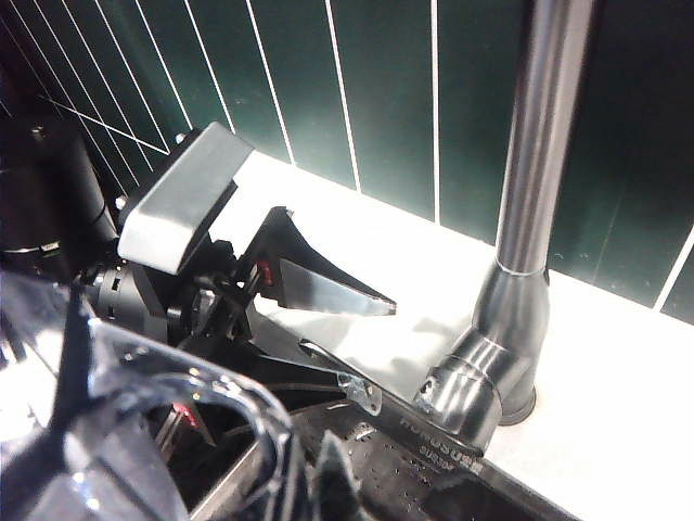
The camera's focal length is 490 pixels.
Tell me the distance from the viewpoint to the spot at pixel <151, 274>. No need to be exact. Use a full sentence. The distance between the lens and the spot at pixel <151, 274> is 231 mm.
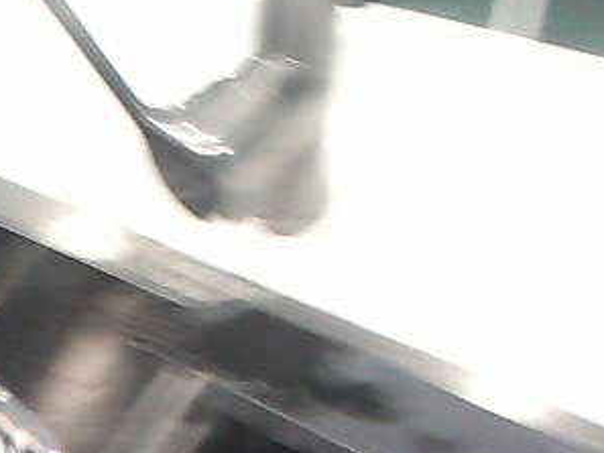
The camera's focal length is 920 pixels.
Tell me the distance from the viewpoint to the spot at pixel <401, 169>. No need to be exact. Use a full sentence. The distance between the lens and the spot at pixel <401, 169> is 417 mm.
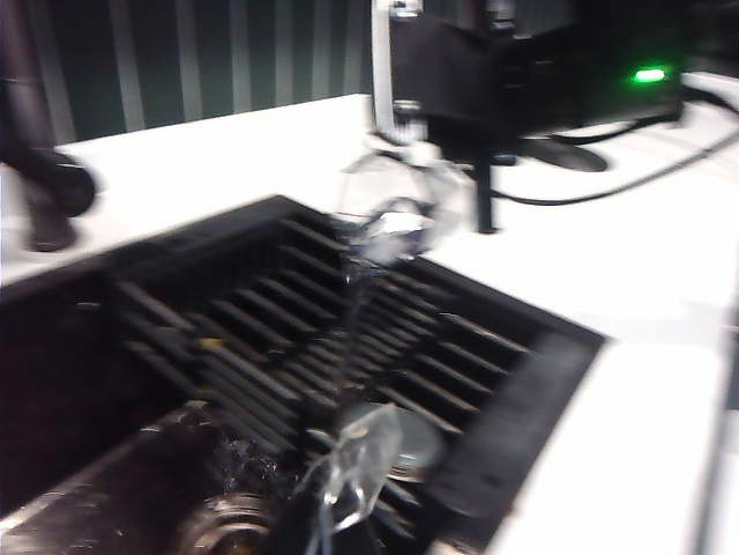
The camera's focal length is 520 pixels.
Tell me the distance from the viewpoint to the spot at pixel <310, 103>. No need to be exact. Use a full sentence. The distance between the lens and the spot at pixel <310, 103> is 786 mm.
